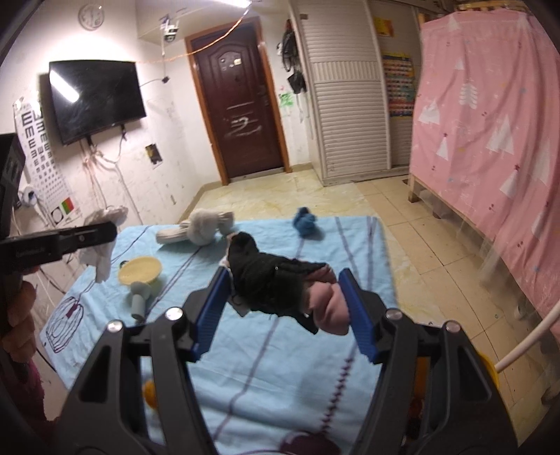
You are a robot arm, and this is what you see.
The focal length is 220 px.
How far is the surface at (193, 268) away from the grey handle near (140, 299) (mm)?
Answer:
94 millimeters
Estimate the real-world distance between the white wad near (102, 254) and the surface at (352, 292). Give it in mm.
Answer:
203 millimeters
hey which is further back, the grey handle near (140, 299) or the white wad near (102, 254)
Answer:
the grey handle
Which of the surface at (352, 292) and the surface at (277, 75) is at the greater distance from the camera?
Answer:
the surface at (277, 75)
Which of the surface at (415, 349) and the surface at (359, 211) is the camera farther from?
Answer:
the surface at (359, 211)
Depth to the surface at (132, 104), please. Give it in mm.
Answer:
1197 millimeters
